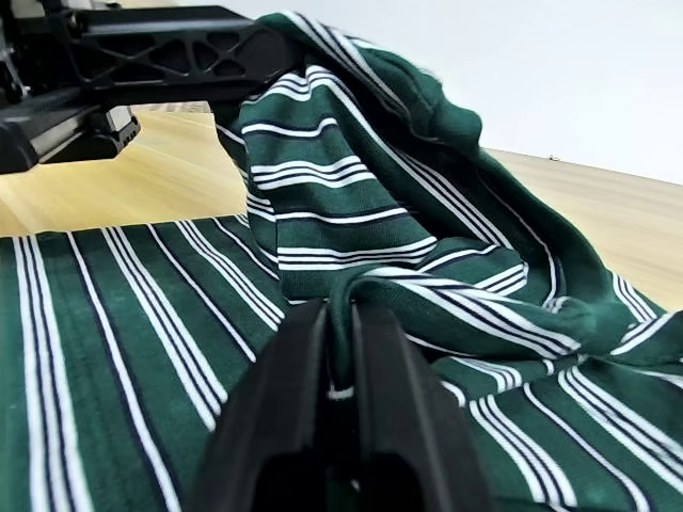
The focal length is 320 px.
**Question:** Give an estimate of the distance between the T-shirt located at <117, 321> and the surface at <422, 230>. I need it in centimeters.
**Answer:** Approx. 12.6 cm

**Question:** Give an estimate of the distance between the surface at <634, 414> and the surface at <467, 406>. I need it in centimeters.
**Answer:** Approx. 6.4 cm

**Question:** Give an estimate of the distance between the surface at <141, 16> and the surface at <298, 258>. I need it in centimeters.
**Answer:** Approx. 9.9 cm

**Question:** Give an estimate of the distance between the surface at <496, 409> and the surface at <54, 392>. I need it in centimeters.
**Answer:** Approx. 14.2 cm

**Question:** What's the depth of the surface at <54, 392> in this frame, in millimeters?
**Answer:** Approx. 102 mm

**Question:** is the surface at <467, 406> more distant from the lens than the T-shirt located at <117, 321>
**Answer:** No

